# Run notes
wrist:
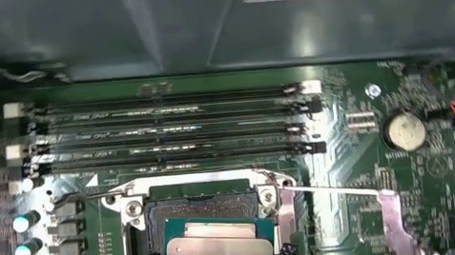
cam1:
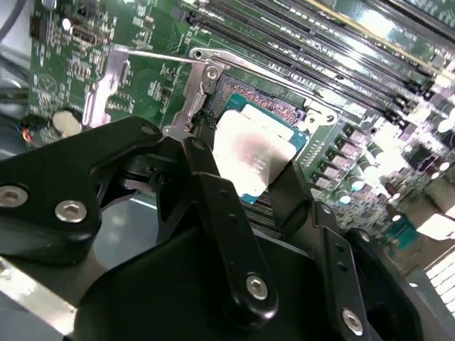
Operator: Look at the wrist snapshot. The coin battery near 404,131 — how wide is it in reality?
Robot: ~2 centimetres.
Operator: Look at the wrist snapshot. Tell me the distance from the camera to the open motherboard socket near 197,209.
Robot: ~20 centimetres.
